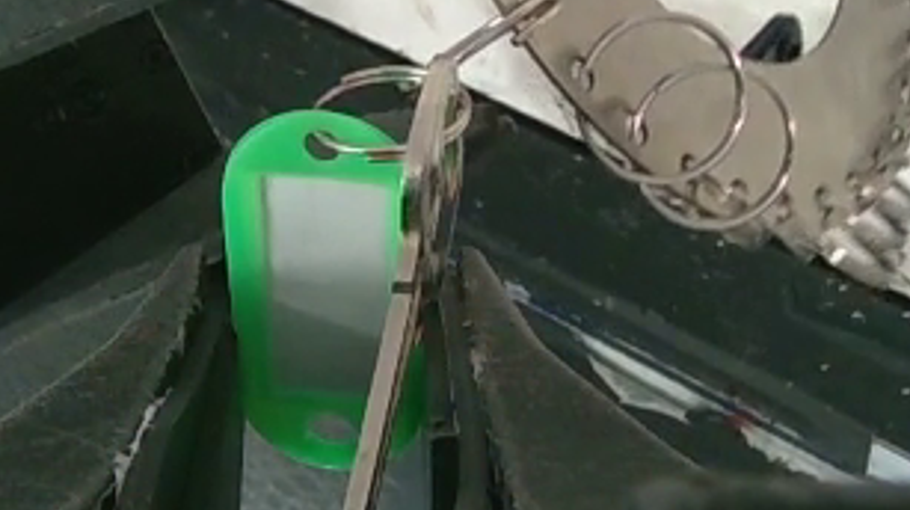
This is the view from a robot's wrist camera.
In the real world, how wide is the green tag located at (309, 214)? Reply in plain English.
Answer:
The green tag located at (309, 214) is approximately 1.7 cm in width.
Give me the range from the camera to the green tag located at (309, 214). Reply in plain English.
Answer:
Along the camera's viewing axis, the green tag located at (309, 214) is 12.1 cm out.
